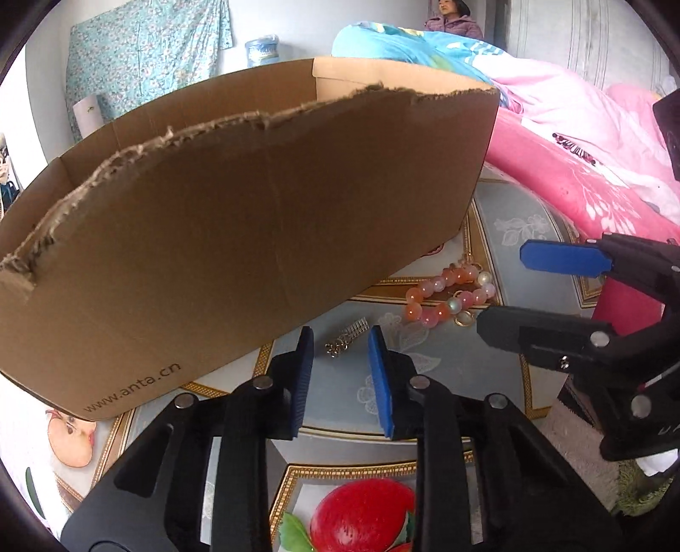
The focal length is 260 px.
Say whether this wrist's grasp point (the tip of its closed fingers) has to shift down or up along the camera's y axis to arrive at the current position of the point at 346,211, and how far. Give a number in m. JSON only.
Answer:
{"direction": "up", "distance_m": 0.058}

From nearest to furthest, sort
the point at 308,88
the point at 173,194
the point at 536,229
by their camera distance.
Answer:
the point at 173,194 < the point at 536,229 < the point at 308,88

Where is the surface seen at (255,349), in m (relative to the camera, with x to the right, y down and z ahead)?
(-0.046, 0.042, 0.129)

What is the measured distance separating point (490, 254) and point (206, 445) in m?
0.203

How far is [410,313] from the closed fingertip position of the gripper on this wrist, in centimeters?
4.0

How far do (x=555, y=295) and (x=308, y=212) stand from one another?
0.180m

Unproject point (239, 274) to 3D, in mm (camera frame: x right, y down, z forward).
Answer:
(-37, 2, 89)

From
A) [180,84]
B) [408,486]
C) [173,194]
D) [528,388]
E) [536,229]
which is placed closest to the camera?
[173,194]

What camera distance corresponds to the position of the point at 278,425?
0.065m

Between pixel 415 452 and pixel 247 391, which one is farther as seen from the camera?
pixel 415 452

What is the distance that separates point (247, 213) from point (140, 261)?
3.7cm

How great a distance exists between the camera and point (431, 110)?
0.086 meters

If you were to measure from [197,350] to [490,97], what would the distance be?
7.60 inches

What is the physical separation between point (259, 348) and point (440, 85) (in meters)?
0.197

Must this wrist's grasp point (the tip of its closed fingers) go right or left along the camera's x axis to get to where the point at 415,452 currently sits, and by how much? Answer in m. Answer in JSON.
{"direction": "right", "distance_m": 0.033}

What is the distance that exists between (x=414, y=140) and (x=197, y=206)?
83 mm

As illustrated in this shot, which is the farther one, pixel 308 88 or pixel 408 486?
pixel 308 88

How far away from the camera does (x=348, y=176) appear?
88 millimetres

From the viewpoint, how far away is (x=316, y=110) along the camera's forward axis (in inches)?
2.47

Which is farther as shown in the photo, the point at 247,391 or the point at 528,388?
the point at 528,388

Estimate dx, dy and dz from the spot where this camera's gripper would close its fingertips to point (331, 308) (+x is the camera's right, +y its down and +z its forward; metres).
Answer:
(-0.006, -0.013, 0.016)

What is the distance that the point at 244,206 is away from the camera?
7.2cm

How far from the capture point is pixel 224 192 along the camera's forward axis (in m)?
0.064

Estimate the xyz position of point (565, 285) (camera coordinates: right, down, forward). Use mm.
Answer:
(172, 12, 146)

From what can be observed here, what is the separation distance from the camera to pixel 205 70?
4.268 feet

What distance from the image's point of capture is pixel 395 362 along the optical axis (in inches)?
3.58

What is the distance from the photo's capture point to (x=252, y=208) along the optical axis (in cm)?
7.4
